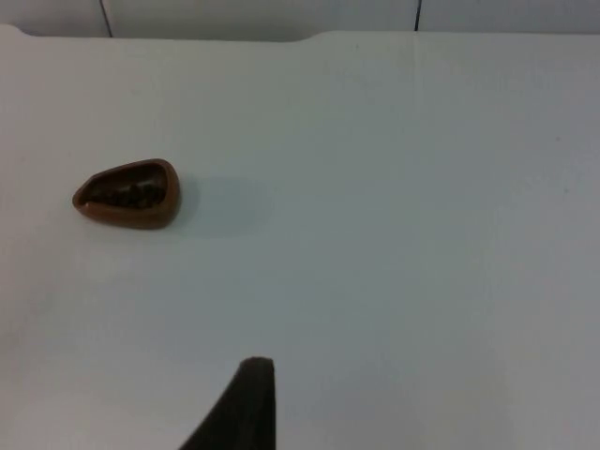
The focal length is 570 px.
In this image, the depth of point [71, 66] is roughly 27.0 inches.
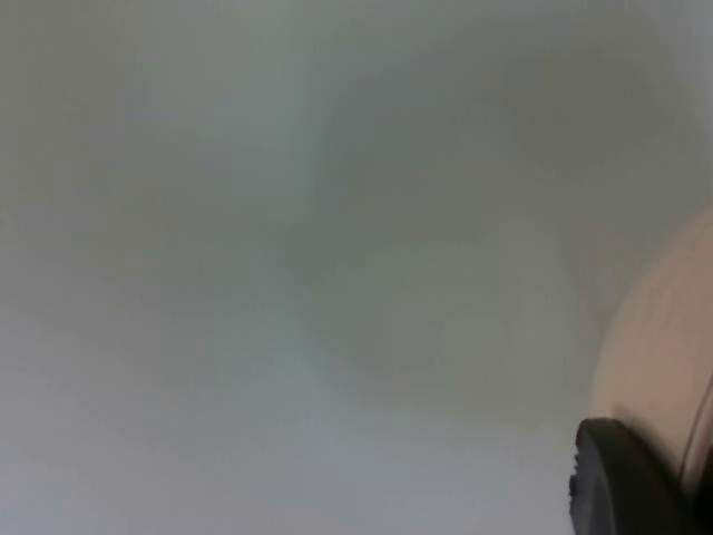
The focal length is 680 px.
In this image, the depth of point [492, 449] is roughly 8.9 inches.
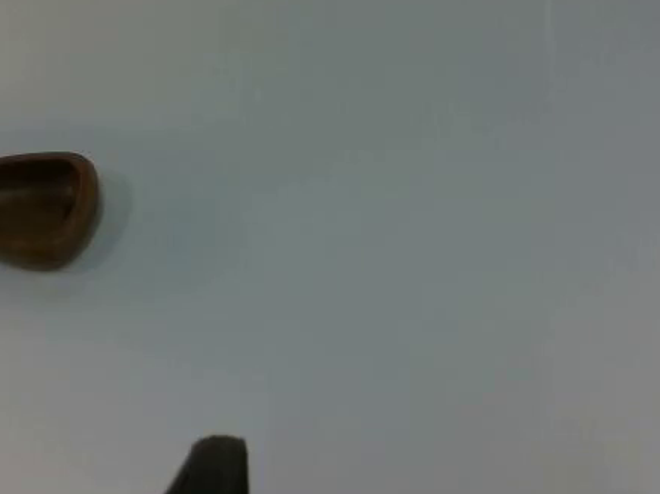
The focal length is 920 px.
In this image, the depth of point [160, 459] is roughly 16.5 inches.
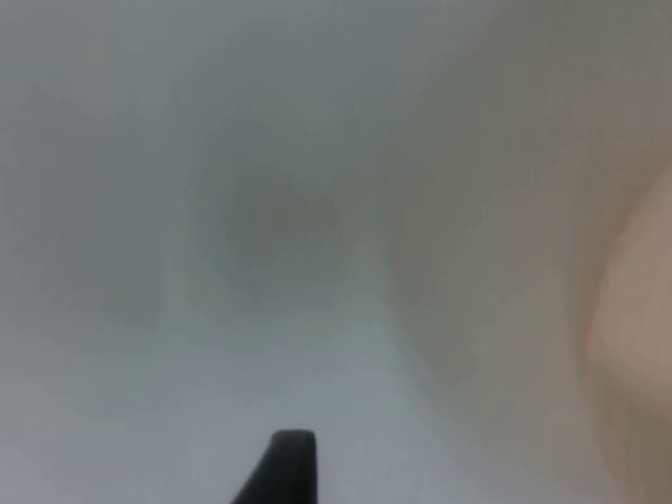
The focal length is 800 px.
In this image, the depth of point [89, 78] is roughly 5.7 inches.
